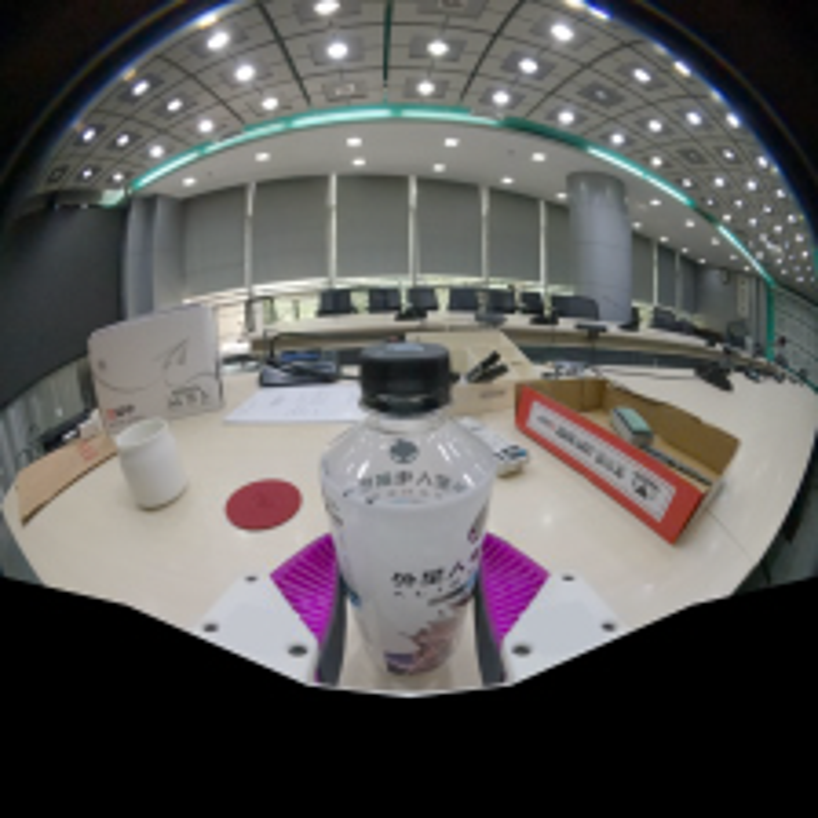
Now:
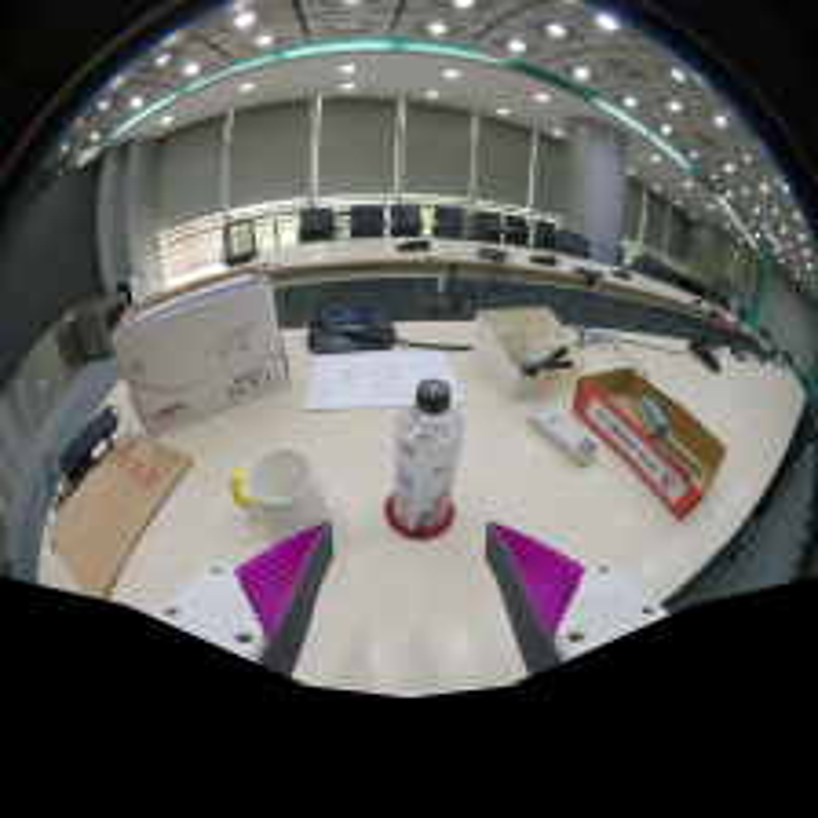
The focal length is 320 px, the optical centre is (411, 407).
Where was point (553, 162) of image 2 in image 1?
[560, 229]
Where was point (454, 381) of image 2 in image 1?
hidden
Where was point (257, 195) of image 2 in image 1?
[279, 273]
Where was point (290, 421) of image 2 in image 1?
[206, 429]
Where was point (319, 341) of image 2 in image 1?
[267, 376]
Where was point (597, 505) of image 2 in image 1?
[514, 523]
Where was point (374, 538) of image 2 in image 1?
[206, 517]
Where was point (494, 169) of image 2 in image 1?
[505, 244]
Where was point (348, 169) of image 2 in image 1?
[365, 250]
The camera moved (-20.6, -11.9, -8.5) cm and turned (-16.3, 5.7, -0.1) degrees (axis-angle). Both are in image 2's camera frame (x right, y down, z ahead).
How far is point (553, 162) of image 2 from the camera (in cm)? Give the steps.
In image 1: (560, 229)
Lens distortion: too large to triangulate
Depth by eye ≈ 440.0 cm
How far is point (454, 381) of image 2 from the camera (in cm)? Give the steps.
In image 1: hidden, so can't triangulate
Depth by eye ≈ 64.9 cm
